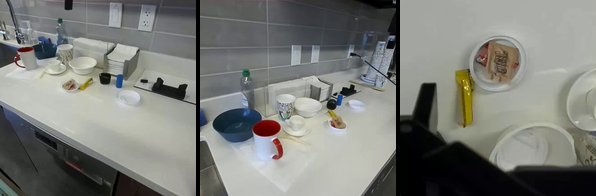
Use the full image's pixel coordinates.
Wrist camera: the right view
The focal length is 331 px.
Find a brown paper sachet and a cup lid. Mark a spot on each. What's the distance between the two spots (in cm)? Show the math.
Brown paper sachet: pixel (502, 62), depth ≈ 50.9 cm
Cup lid: pixel (480, 76), depth ≈ 53.3 cm
Difference in the image plane ≈ 4.0 cm
Depth difference = 53.3 − 50.9 = 2.4 cm
Straight-line distance = √(difference in the image plane² + depth difference²) = √(4.0² + 2.4²) = 4.7 cm
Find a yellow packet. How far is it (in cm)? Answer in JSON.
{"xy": [466, 99], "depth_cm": 52.3}
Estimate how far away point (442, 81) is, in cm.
52.6
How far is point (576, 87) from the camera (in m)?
0.563
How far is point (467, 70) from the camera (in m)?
0.528
